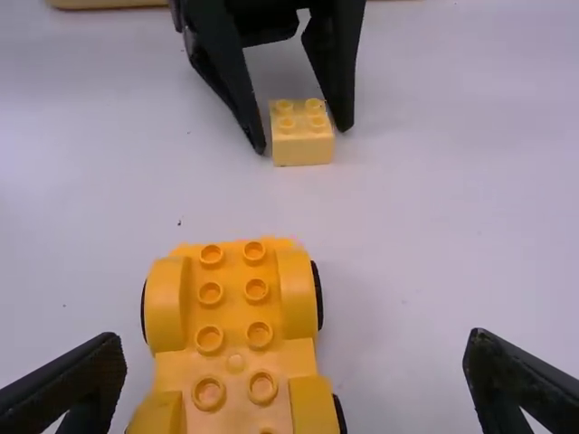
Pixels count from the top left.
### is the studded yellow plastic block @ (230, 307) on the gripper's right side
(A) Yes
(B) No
B

